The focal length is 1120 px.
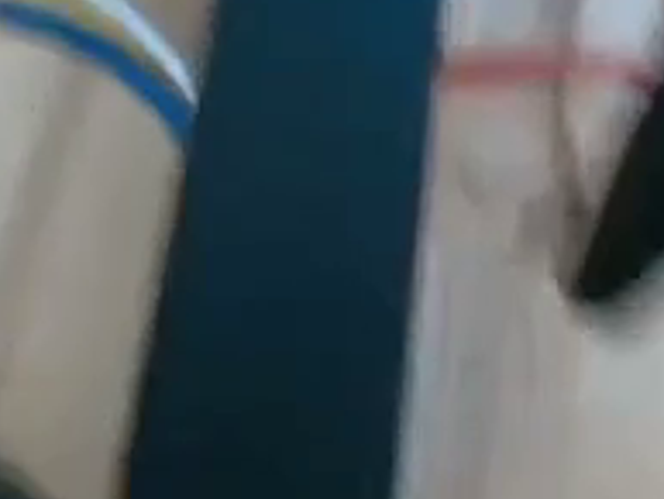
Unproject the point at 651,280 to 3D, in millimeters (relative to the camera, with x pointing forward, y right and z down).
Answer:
(105, 29, 3)

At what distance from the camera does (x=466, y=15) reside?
33.0 centimetres

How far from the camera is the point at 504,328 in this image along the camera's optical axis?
291 mm

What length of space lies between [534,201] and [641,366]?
53 mm

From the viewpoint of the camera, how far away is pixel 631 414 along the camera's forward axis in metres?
0.289

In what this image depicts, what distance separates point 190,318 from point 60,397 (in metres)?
0.047

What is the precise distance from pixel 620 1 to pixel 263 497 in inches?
8.28

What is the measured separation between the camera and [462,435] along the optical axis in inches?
10.77

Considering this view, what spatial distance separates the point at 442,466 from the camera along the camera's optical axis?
0.268 metres

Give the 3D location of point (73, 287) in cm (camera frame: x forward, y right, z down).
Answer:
(26.3, -6.2, 0.9)

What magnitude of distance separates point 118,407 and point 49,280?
3.6 cm

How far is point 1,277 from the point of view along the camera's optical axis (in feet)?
0.852

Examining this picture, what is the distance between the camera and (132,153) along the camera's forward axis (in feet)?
0.935

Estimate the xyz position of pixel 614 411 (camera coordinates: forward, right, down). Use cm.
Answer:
(28.8, 7.2, 4.2)

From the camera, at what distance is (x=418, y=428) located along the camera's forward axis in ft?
0.891

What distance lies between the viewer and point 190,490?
0.205m

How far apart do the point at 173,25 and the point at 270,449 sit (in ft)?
0.455
